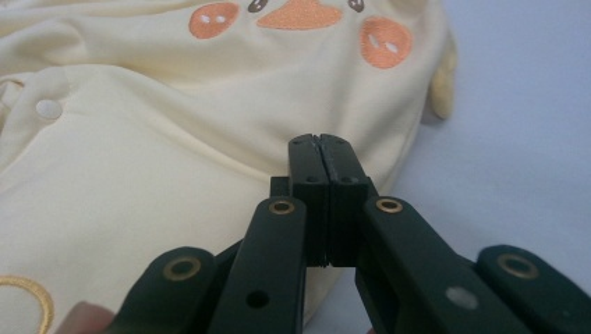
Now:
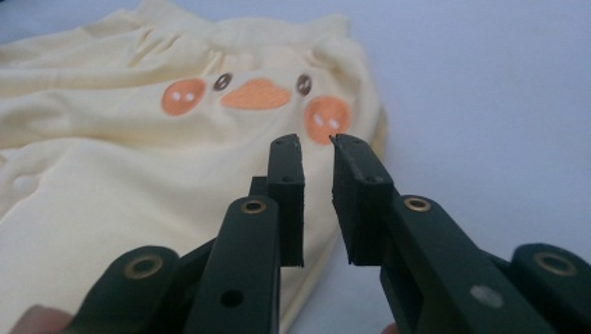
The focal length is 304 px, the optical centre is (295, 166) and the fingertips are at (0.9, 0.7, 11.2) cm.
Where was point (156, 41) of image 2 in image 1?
out of view
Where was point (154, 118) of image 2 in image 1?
[180, 41]
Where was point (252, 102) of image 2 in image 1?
[296, 21]
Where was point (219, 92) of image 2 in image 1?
[255, 13]
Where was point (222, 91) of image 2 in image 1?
[259, 12]
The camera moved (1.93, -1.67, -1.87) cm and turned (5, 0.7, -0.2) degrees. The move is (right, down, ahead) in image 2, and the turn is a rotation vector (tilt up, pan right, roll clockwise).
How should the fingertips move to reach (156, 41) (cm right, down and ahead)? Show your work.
Same point in image 1: out of view, so can't triangulate
Estimated depth ≈ 21.4 cm
Right of the camera ≈ -9.8 cm
Down from the camera ≈ -9.0 cm
Offset = (right, down, depth) - fingertips = (-9.8, -9.0, 21.4) - (0.9, 0.7, 11.2) = (-10.7, -9.7, 10.2) cm
Would closing now pinch that exact spot? no
